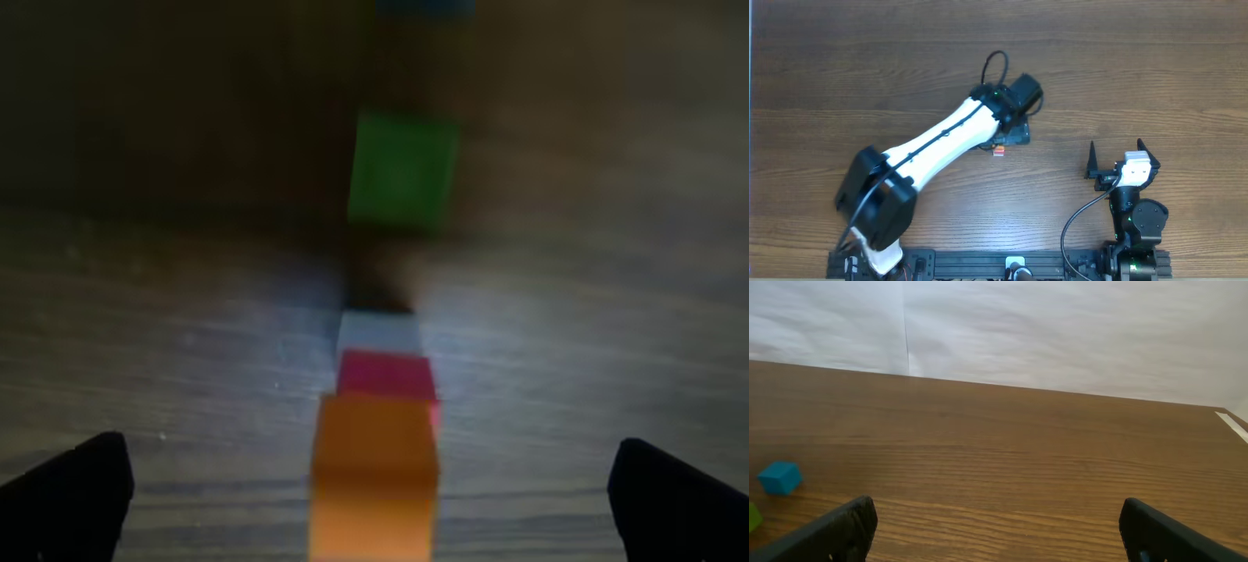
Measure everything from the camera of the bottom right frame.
Depth-wise, along the approach, the blue cube at <781, 477> lies in front of the fingers by 14.9 centimeters.
The lateral offset of the blue cube at <781, 477> from the gripper fingertips is 25.1 centimeters left.
